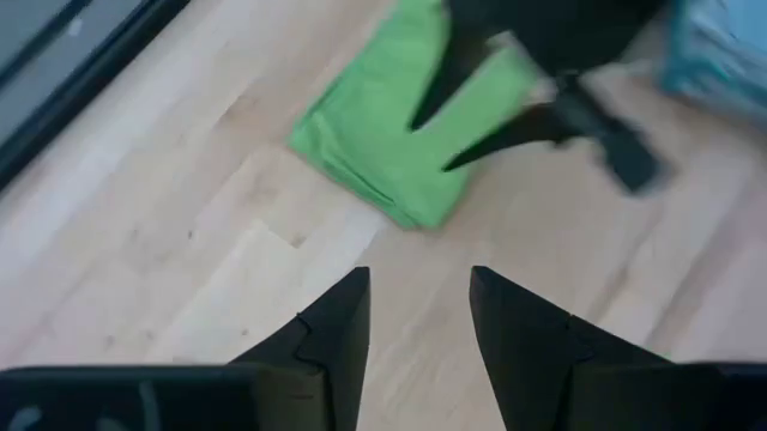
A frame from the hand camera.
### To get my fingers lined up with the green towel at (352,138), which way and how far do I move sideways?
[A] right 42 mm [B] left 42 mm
B

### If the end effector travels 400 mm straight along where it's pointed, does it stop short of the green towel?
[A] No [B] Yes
A

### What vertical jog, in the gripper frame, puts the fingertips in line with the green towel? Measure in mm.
up 3 mm

